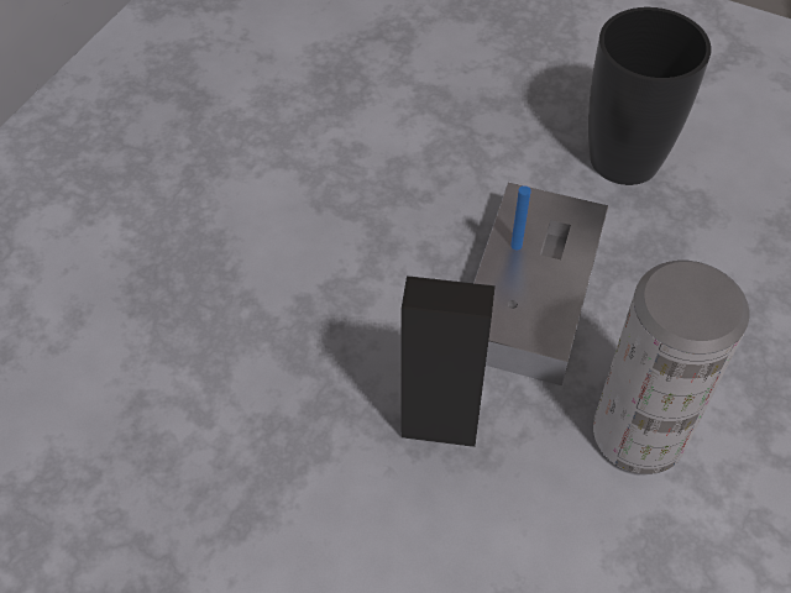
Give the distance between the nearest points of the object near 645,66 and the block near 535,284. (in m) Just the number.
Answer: 0.039
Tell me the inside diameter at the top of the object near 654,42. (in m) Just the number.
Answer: 0.062
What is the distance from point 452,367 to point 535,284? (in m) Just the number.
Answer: 0.121
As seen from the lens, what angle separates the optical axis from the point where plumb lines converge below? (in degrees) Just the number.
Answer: 35
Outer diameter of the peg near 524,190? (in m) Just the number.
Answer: 0.007
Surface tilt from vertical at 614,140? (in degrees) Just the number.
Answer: 6
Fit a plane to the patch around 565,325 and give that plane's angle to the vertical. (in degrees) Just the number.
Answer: 90
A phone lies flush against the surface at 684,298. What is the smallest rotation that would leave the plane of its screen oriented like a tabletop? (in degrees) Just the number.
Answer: 0
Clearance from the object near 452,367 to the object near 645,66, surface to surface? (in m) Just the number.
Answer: 0.197
